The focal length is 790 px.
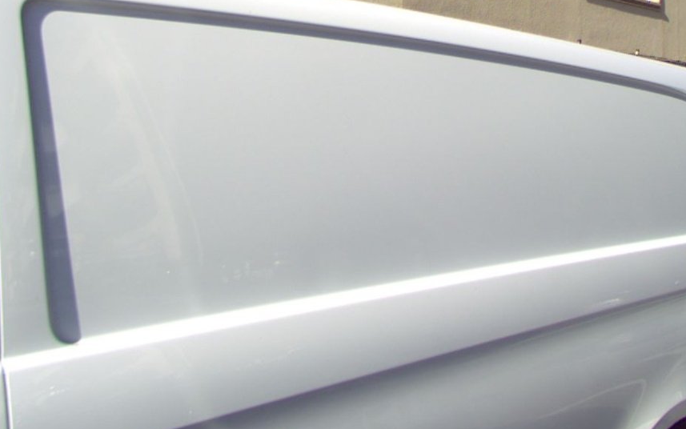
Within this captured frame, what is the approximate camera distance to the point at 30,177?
148 centimetres

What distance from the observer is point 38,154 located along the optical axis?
1.33 m

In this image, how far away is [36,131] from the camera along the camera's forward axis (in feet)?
4.41

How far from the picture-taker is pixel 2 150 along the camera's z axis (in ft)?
4.00

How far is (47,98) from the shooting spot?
1.37m

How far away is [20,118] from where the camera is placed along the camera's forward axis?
4.83 ft
